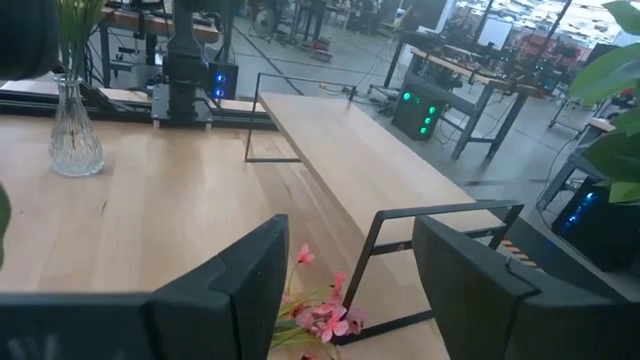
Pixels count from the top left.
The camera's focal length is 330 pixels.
Gripper vs the green leaf located at (612, 74) in the camera picture: move up or move down to point straight at it?
I'd say up.
How far left or right should I steer the arm to line up with the green leaf located at (612, 74)?
About 5.9 inches right, I think.
Robot, how far forward along the gripper's pointing direction is the green leaf located at (612, 74) from your fingertips?
3.5 inches more.
